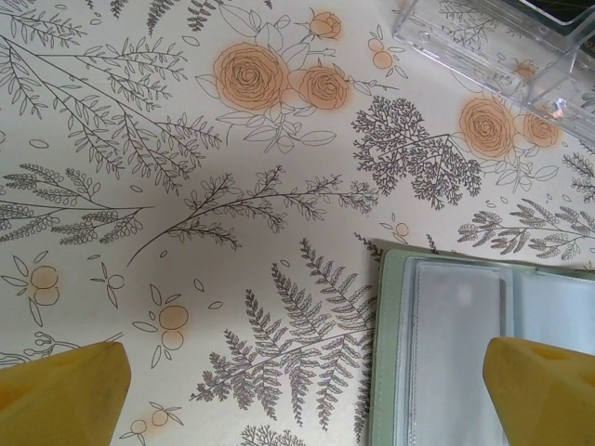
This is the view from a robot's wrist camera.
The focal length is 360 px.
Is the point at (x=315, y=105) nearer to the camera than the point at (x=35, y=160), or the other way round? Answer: Closer: the point at (x=35, y=160)
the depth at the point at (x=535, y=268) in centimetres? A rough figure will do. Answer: I'd estimate 21 cm.
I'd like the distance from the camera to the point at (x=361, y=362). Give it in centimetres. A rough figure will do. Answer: About 18 cm.
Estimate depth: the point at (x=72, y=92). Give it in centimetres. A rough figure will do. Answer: It's about 17 cm away.
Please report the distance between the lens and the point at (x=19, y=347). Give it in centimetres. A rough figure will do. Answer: The camera is 15 cm from the point at (x=19, y=347).
